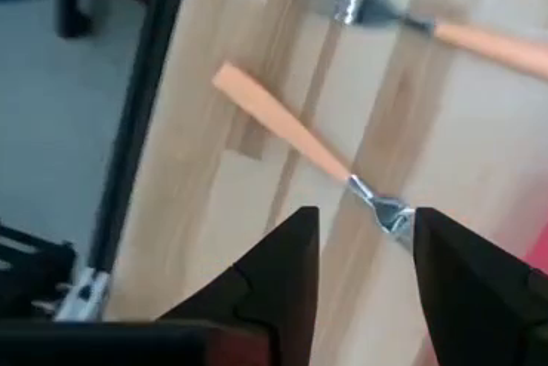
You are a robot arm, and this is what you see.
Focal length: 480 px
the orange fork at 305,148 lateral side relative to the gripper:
Left.
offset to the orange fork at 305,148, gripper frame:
Left 20 mm; down 57 mm; forward 201 mm.
